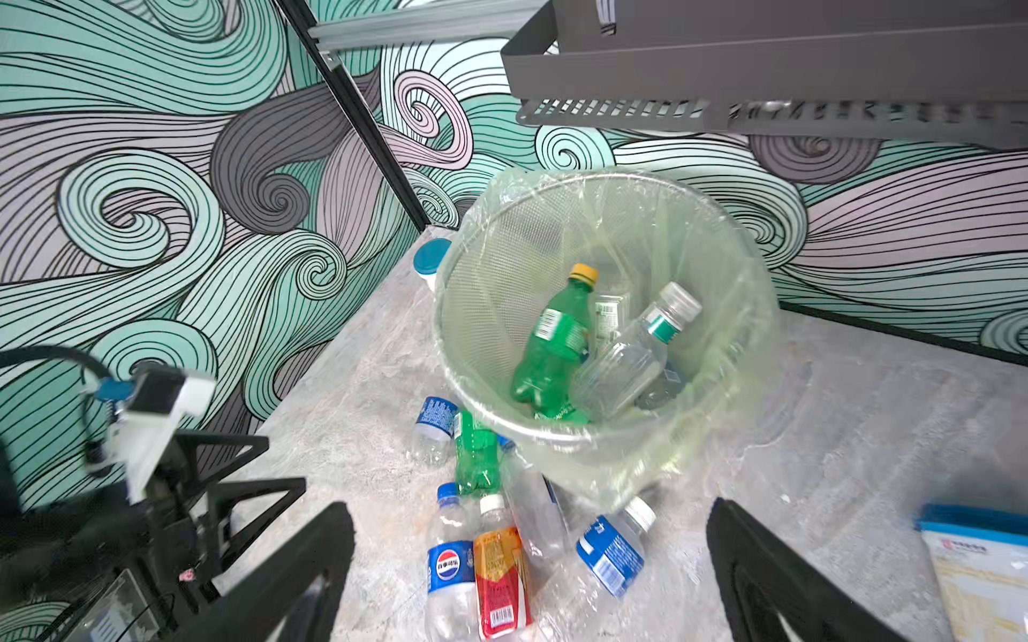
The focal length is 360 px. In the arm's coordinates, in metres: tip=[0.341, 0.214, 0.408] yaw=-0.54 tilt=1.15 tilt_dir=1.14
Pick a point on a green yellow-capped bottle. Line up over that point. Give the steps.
Green yellow-capped bottle: pixel (552, 343)
Spot straight below the gripper: (610, 598)
Gap right in the image: about -0.021 m
Gap up in the image: about 0.206 m
Image right, in the arm's axes = (cos(yaw), sin(yaw)) = (cos(-0.54), sin(-0.54)) = (0.858, -0.514)
Image up, in the arm's axes = (-sin(yaw), cos(yaw)) = (0.514, 0.858)
Move = gap right * image right + gap up * image up = -0.021 * (0.858, -0.514) + 0.206 * (0.514, 0.858) = (0.088, 0.188) m
New position = tip + move = (0.341, 0.214) + (0.088, 0.188) = (0.429, 0.402) m
Distance to move = sqrt(0.088^2 + 0.188^2) = 0.208 m
Already lined up (within 0.02 m)? 0.208 >= 0.02, so no
